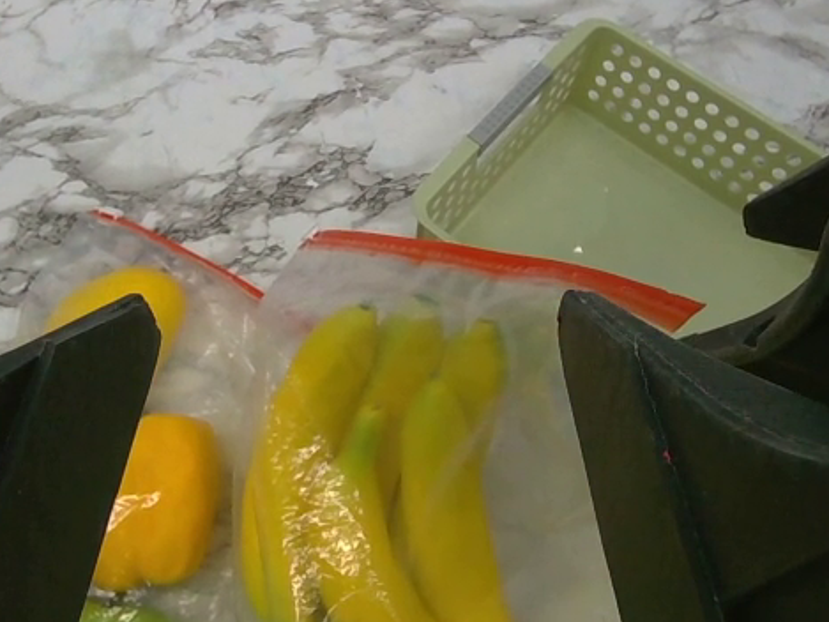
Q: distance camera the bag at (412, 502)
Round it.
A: ~28 centimetres
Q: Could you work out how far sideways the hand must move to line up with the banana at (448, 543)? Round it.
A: right by 3 centimetres
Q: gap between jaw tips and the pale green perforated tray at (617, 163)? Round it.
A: ~41 centimetres
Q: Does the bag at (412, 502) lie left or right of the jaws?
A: right
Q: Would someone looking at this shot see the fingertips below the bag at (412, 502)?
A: no
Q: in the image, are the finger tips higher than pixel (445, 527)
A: yes
